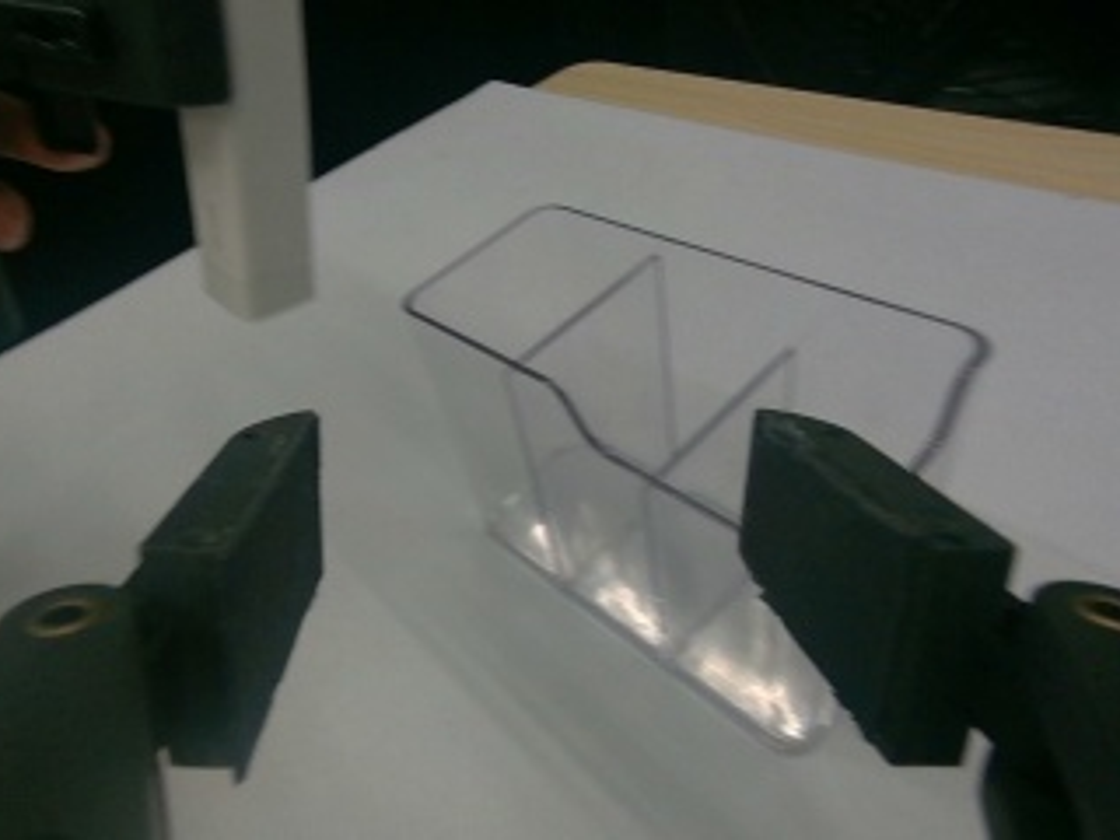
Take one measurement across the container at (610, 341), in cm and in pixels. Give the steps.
Physical size ≈ 11.1 cm
Edge pixels: (580, 602), (725, 257)
Apparent size = sqrt((725 - 580)^2 + (602 - 257)^2) = 374 px
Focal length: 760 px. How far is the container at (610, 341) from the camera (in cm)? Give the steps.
Distance = focal length * physical size / apparent size = 760 * 11.1 / 374 = 22.6 cm
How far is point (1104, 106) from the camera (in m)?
1.304
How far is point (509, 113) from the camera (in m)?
0.552
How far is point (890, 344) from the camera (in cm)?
16.8
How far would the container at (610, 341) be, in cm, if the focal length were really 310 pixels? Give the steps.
Distance = focal length * physical size / apparent size = 310 * 11.1 / 374 = 9.2 cm
